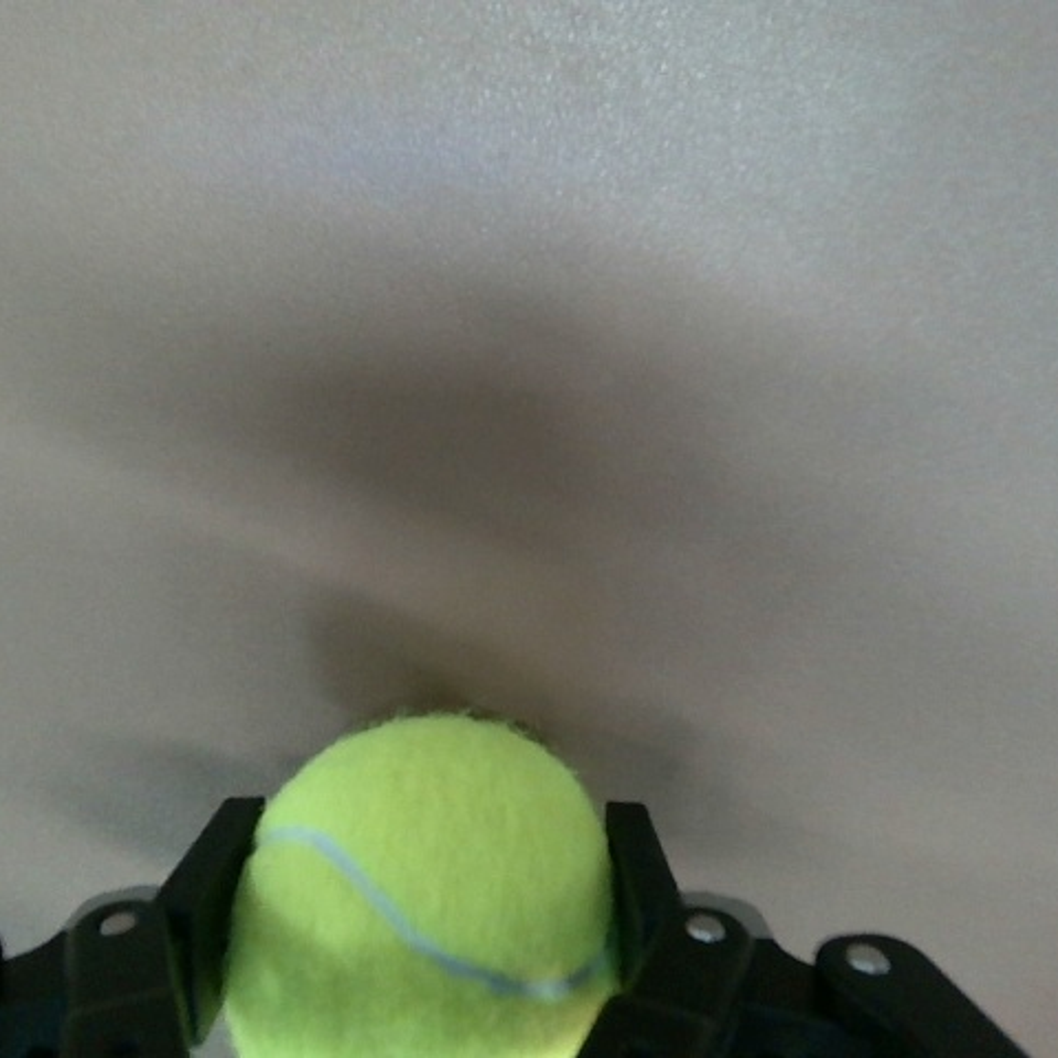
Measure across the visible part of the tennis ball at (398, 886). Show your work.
Actual size ≈ 5.8 cm
Edge pixels: (239, 886), (611, 886)
Size in pixels = 611 - 239 = 372 px
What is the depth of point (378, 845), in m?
0.12
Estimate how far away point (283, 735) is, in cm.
16.6
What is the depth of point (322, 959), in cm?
11.9
